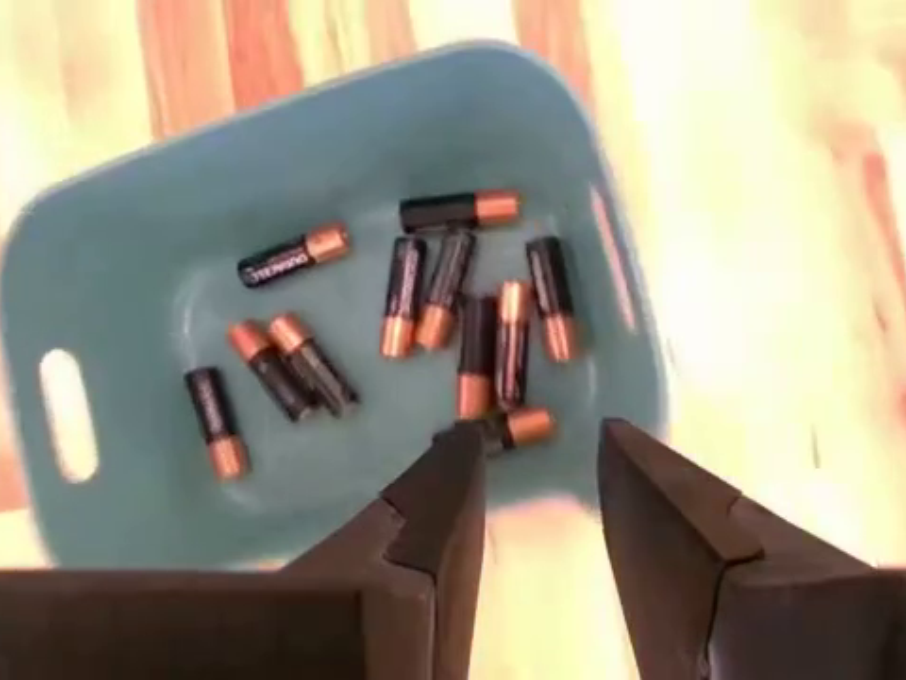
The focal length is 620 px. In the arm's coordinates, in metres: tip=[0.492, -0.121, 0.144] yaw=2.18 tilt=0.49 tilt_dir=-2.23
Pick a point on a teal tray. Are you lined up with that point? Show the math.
Teal tray: at (459, 119)
Spot straight below the gripper: (562, 432)
Error right in the image: about -0.033 m
Error up in the image: about 0.108 m
Image right, in the arm's axes = (cos(yaw), sin(yaw)) = (cos(2.18), sin(2.18)) = (-0.572, 0.820)
Image up, in the arm's axes = (-sin(yaw), cos(yaw)) = (-0.820, -0.572)
Move = error right * image right + error up * image up = -0.033 * (-0.572, 0.820) + 0.108 * (-0.820, -0.572) = (-0.070, -0.089) m
Target = tip + move = (0.492, -0.121) + (-0.070, -0.089) = (0.422, -0.210) m
Distance to move = sqrt((-0.070)^2 + (-0.089)^2) = 0.113 m
Lined up (within 0.02 m)? 0.113 >= 0.02, so no
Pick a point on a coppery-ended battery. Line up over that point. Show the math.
Coppery-ended battery: at (321, 246)
Spot straight below the gripper: (562, 432)
Error right in the image: about -0.098 m
Error up in the image: about 0.076 m
Image right, in the arm's axes = (cos(yaw), sin(yaw)) = (cos(2.18), sin(2.18)) = (-0.572, 0.820)
Image up, in the arm's axes = (-sin(yaw), cos(yaw)) = (-0.820, -0.572)
Move = error right * image right + error up * image up = -0.098 * (-0.572, 0.820) + 0.076 * (-0.820, -0.572) = (-0.006, -0.124) m
Target = tip + move = (0.492, -0.121) + (-0.006, -0.124) = (0.486, -0.245) m
Distance to move = sqrt((-0.006)^2 + (-0.124)^2) = 0.124 m
Lined up already (within 0.02 m)? 0.124 >= 0.02, so no
